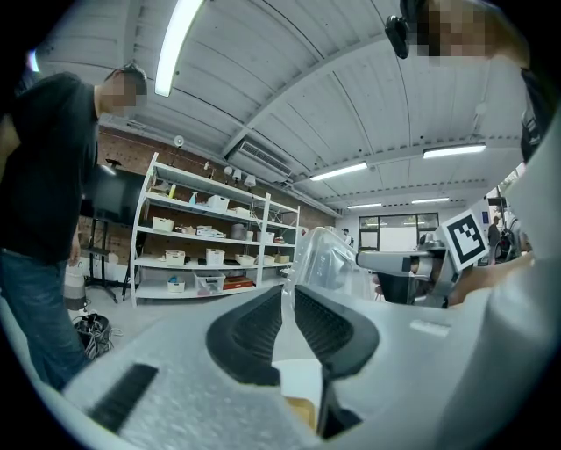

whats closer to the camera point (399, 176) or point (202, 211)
Point (202, 211)
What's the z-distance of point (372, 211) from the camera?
Around 16.9 ft
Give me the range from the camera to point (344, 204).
Around 17.2 ft
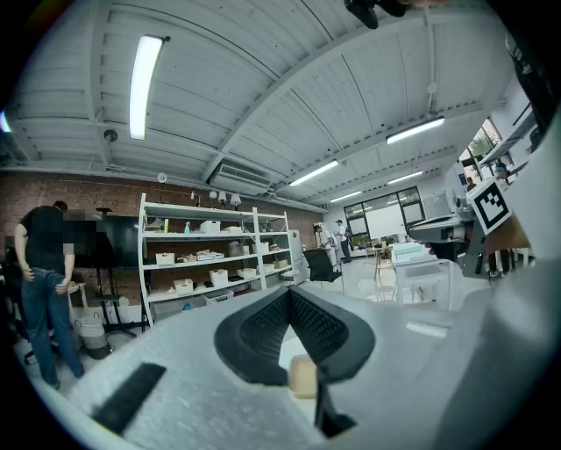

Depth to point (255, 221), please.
Around 8.8 ft
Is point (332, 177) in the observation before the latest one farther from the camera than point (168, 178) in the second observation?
Yes
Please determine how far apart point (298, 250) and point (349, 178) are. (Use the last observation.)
Around 9.1 ft
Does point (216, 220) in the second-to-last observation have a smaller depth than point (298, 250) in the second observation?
Yes
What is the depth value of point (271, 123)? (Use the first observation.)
Around 6.1 ft
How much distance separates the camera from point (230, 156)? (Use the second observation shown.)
Around 6.7 ft
